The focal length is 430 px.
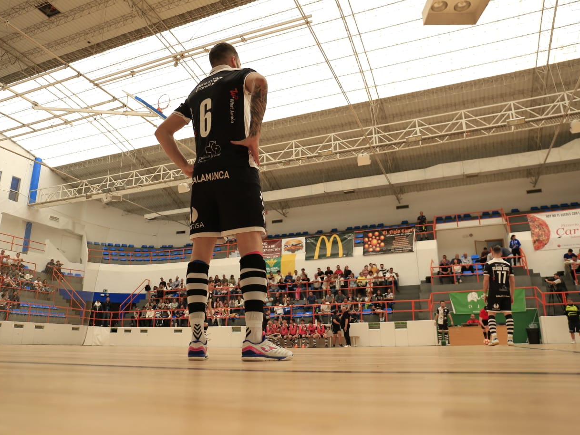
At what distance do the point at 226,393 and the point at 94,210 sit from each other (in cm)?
2468

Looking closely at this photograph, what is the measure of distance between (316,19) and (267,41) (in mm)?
1688

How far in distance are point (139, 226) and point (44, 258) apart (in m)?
6.53

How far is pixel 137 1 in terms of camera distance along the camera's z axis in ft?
38.8

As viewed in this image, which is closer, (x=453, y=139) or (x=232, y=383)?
(x=232, y=383)

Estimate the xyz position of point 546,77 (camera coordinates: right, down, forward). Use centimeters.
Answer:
(853, -467, 1467)

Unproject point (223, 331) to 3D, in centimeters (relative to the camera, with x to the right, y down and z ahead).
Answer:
(-215, 368, 1389)

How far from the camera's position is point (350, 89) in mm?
15389

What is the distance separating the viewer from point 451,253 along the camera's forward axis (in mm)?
18654

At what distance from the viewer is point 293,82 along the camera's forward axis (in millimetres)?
15230

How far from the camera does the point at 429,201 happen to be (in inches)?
798

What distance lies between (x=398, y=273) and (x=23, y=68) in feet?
48.8

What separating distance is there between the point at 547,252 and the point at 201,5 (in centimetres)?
1371

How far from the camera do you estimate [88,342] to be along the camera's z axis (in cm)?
1508

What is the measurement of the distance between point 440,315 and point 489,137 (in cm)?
892

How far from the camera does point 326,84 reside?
15237 millimetres

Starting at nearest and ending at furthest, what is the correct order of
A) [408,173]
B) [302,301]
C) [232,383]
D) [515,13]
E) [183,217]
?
[232,383], [515,13], [302,301], [408,173], [183,217]

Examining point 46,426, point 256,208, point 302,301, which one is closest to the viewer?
point 46,426

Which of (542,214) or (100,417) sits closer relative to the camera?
(100,417)

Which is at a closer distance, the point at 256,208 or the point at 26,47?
the point at 256,208

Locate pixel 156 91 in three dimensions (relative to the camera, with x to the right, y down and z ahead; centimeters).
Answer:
(-485, -457, 1552)

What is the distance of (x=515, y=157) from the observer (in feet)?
53.7

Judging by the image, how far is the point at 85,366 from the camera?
131 centimetres
